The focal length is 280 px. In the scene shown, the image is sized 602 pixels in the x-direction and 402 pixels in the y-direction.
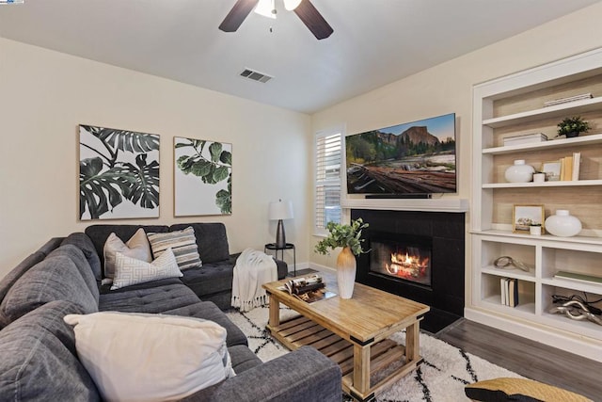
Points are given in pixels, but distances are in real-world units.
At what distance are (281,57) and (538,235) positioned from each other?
2892 millimetres

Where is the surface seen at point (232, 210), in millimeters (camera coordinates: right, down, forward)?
(-965, 133, 3936)

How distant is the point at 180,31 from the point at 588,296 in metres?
4.18

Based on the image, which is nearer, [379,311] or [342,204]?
[379,311]

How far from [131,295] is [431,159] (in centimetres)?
311

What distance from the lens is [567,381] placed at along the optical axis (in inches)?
71.6

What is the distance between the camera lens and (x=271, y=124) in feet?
14.3

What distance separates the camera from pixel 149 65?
3049 mm

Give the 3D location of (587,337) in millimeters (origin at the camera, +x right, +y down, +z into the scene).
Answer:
(2181, 1039, 2117)

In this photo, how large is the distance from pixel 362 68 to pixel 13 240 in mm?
3906

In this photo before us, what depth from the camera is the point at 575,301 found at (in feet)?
7.49

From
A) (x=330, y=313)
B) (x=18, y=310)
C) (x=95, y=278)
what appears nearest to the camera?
(x=18, y=310)

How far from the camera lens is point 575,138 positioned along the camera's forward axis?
2166mm

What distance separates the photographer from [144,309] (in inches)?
74.8

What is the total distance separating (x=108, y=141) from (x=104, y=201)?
66cm

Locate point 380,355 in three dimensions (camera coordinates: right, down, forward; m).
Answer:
(0.58, 1.12, 2.01)

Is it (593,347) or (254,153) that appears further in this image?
(254,153)

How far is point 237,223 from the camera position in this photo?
3.99 metres

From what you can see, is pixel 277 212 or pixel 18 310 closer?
pixel 18 310

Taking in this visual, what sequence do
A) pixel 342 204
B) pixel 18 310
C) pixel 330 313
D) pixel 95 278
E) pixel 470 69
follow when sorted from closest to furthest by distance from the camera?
1. pixel 18 310
2. pixel 330 313
3. pixel 95 278
4. pixel 470 69
5. pixel 342 204

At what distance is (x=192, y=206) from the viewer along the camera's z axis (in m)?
3.58

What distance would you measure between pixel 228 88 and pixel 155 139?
1136 millimetres

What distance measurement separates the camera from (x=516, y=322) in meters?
2.46
